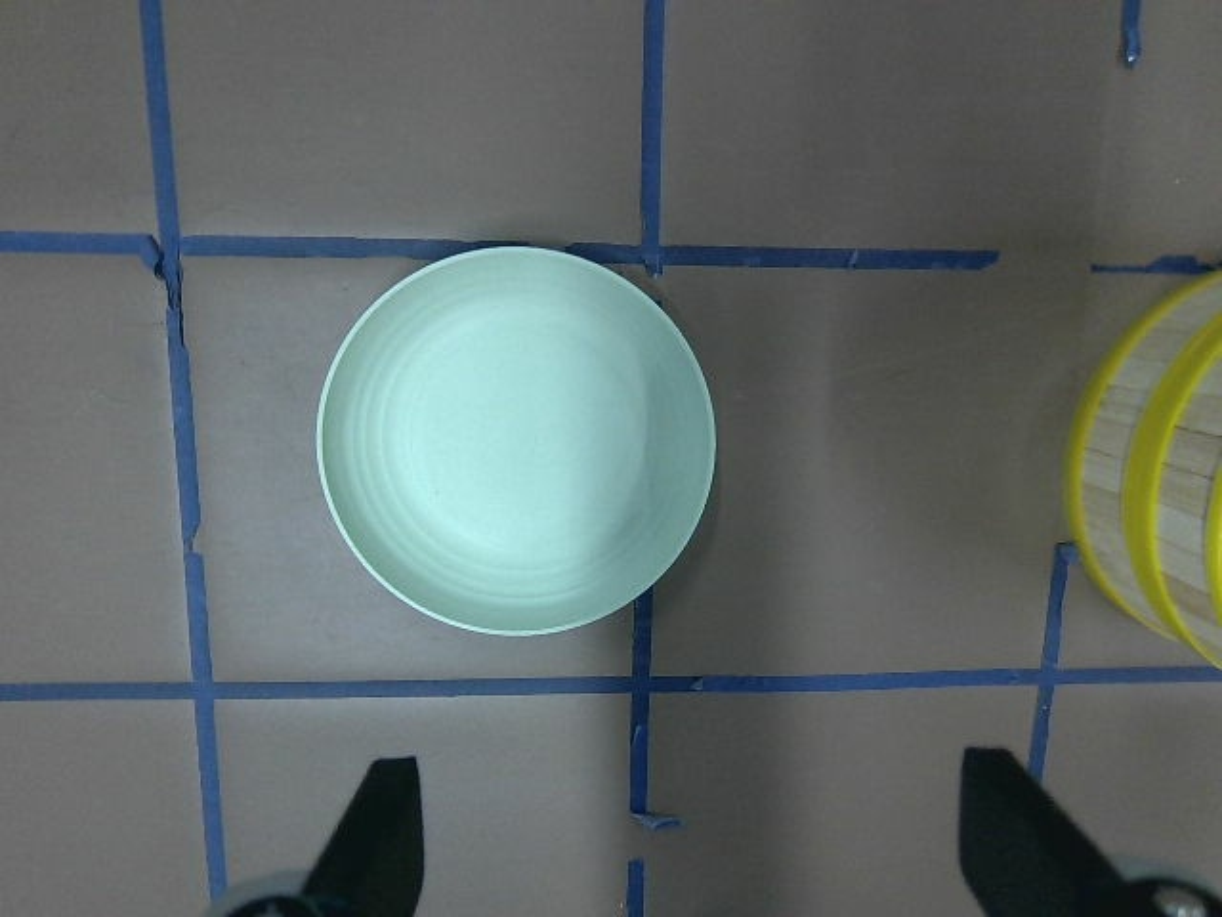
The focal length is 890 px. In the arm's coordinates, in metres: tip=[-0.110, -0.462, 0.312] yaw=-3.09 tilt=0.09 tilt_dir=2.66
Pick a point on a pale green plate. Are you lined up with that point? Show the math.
Pale green plate: pixel (520, 444)
Going straight down, the gripper lands at: (597, 474)
Error right in the picture ≈ -0.040 m
Error up in the picture ≈ 0.018 m
Picture right, in the arm's axes = (cos(yaw), sin(yaw)) = (cos(-3.09), sin(-3.09)) = (-0.999, -0.052)
Picture up, in the arm's axes = (-sin(yaw), cos(yaw)) = (0.052, -0.999)
Move = error right × picture right + error up × picture up = -0.040 × (-0.999, -0.052) + 0.018 × (0.052, -0.999) = (0.041, -0.016) m
Goal = tip + move = (-0.110, -0.462) + (0.041, -0.016) = (-0.069, -0.478) m
Length of the move = √(0.041² + (-0.016)²) = 0.044 m
Lined up (within 0.02 m)? 0.044 ≥ 0.02, so no
